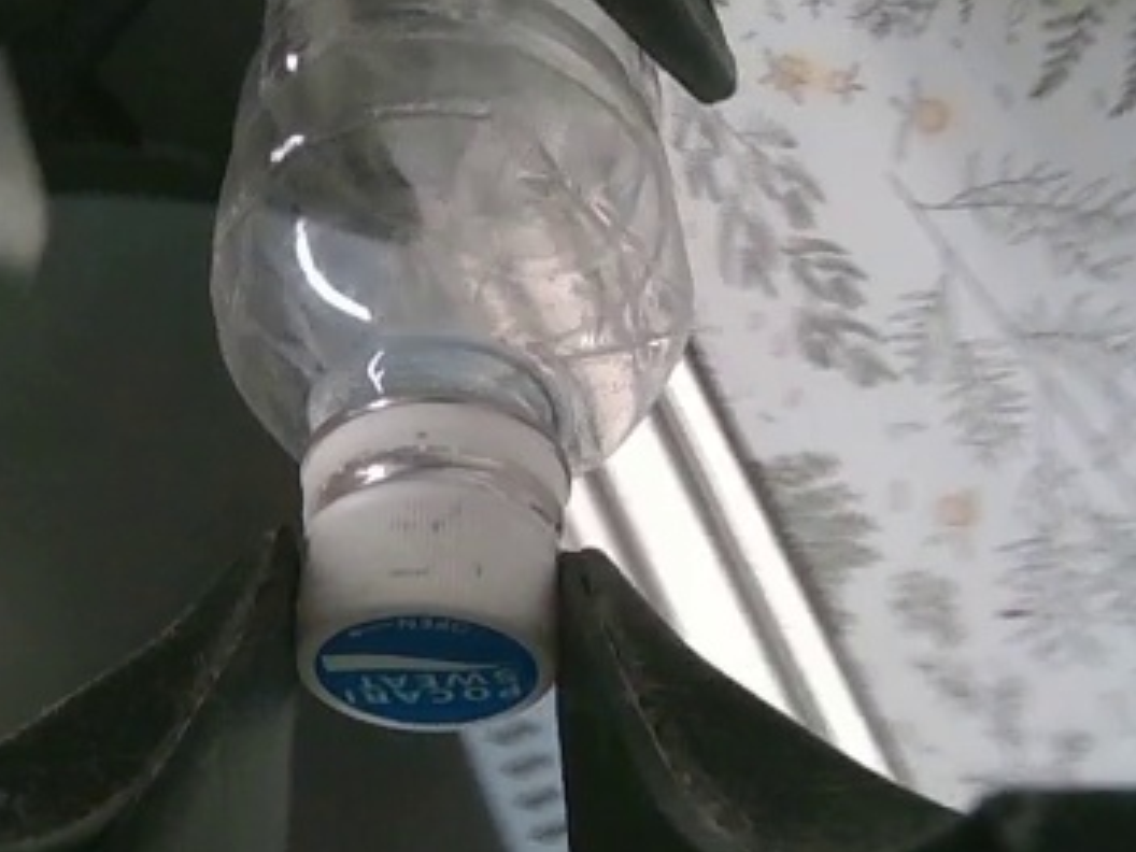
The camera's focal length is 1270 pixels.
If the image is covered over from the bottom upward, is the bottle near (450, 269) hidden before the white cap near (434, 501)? no
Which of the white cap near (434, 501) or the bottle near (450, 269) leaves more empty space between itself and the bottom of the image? the bottle
